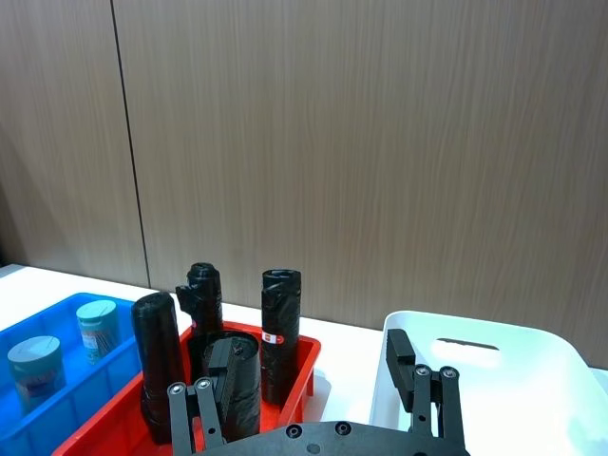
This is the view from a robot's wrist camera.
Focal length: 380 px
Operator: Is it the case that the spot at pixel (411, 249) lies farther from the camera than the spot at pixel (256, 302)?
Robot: Nope.
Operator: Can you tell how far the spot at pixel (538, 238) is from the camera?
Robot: 50.3 cm.
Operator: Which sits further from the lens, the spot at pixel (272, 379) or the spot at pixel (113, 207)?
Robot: The spot at pixel (113, 207).
